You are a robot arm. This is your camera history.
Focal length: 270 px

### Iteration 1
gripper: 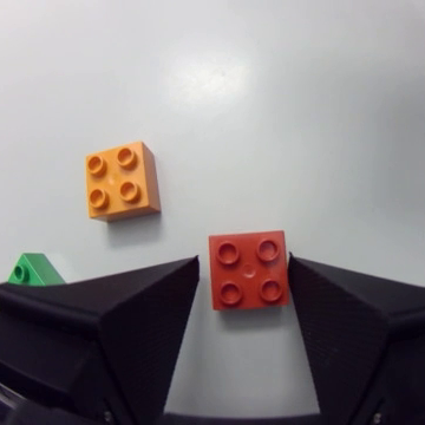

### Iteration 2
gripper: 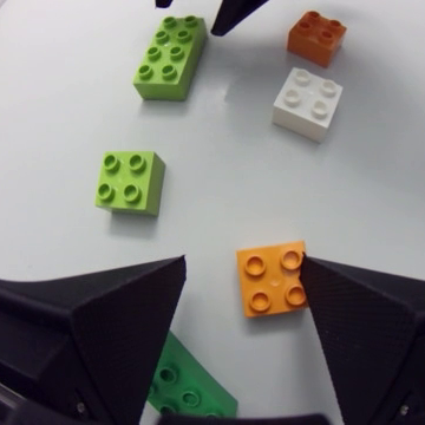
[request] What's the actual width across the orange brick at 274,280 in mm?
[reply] 27 millimetres
